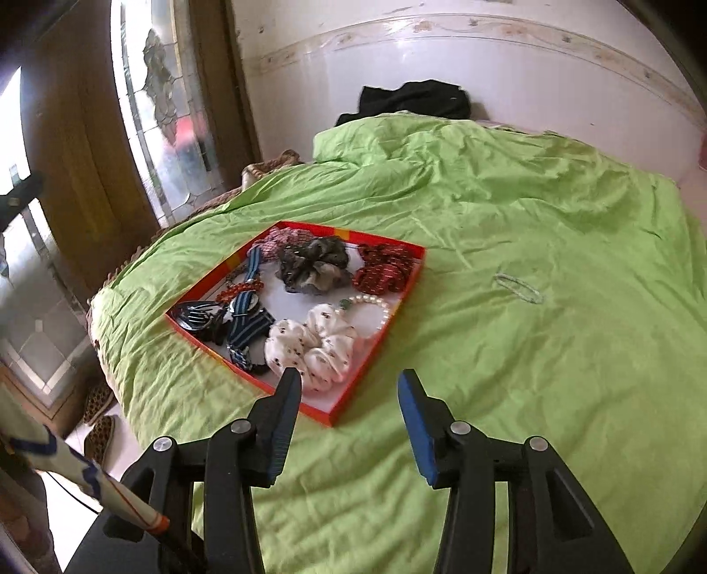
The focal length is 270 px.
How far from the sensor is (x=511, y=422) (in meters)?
0.19

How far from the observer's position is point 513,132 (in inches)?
17.20

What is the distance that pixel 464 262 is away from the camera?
1.215 feet

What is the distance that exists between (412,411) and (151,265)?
1.901 feet

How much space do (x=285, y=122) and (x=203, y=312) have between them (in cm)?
110.8

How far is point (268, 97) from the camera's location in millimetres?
949

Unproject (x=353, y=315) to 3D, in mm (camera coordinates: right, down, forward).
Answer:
(5, 13, 306)

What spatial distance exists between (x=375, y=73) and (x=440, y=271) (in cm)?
83.4

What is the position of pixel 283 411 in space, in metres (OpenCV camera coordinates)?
(-0.022, 0.036, 0.085)

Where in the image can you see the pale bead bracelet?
(519, 288)

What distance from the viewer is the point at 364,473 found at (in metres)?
0.18

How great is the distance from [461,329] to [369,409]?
0.14 metres

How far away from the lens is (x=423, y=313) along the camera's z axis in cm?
30.2

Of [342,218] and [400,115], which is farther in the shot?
[400,115]

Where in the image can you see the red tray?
(324, 401)

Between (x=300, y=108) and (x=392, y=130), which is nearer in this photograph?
(x=392, y=130)

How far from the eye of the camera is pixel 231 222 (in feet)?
1.70

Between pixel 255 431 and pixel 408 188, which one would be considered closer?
pixel 255 431

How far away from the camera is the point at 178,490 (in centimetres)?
5.1
